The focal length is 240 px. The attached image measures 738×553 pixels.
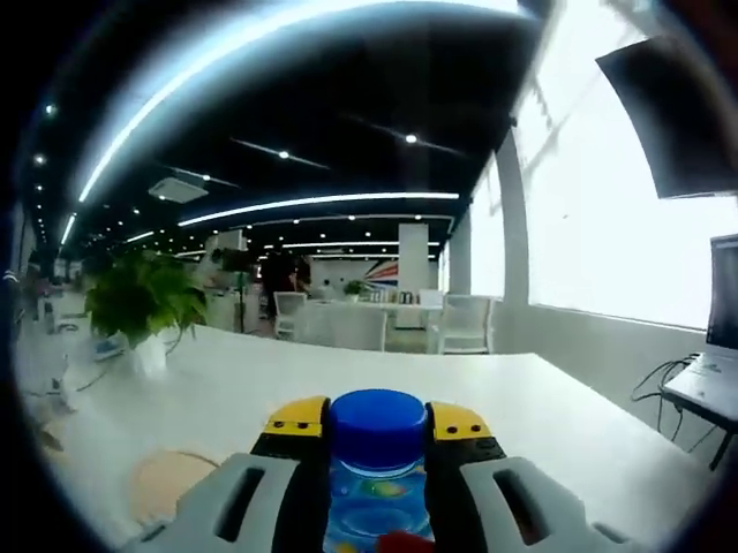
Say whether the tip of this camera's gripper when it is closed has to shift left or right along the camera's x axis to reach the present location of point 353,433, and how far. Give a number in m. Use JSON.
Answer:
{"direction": "left", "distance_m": 0.021}

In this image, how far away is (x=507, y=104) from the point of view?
70.23 inches

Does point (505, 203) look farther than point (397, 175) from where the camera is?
No

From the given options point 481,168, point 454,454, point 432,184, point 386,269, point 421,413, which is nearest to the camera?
point 454,454

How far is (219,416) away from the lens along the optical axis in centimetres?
34.2

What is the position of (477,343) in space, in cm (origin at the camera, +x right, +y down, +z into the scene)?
(84.6, 51.5, 194.6)

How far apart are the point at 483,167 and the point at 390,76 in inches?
80.52

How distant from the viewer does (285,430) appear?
0.233 ft

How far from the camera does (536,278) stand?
162.0cm

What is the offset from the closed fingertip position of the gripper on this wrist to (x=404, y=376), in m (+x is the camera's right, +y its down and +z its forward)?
(0.061, 0.215, 0.553)

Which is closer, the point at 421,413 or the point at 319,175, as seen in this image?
the point at 421,413

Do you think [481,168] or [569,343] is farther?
[481,168]

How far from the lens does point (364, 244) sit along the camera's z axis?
16.252ft

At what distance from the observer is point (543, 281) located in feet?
4.941

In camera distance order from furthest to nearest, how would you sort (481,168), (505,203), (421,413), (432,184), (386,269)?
(386,269), (432,184), (481,168), (505,203), (421,413)

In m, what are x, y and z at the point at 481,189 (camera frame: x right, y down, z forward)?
(1.548, -1.437, 3.303)

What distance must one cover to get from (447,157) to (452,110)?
91.2 cm

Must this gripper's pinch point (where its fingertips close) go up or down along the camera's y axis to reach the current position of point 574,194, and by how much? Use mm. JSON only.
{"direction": "up", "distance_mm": 599}

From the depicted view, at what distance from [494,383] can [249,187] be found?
416.2cm

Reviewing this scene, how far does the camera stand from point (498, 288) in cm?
247.2

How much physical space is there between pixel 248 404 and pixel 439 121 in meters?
2.990

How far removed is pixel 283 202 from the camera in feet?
12.288

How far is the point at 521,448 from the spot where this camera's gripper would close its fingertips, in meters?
0.340

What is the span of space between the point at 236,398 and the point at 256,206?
4.162m

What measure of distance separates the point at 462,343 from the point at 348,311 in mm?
1273

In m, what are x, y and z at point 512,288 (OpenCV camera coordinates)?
(1.258, 0.044, 2.079)

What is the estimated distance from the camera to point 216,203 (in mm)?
3670
